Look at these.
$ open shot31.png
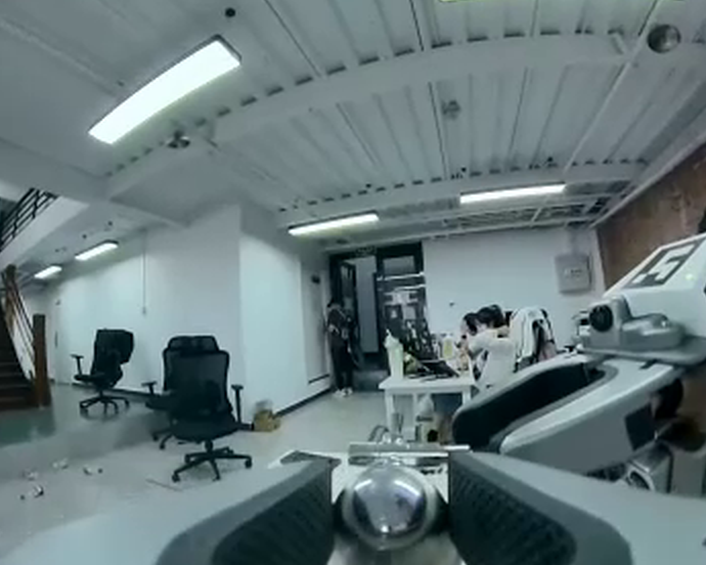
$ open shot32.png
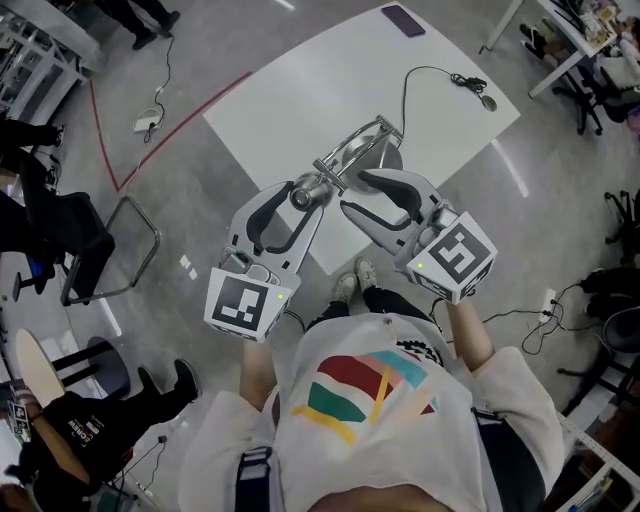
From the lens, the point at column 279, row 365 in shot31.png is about 3.94 m away.
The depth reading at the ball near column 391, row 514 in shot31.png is 0.08 m.
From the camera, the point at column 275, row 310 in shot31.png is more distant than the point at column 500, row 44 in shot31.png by 2.36 m.
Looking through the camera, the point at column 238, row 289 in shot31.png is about 3.52 m away.
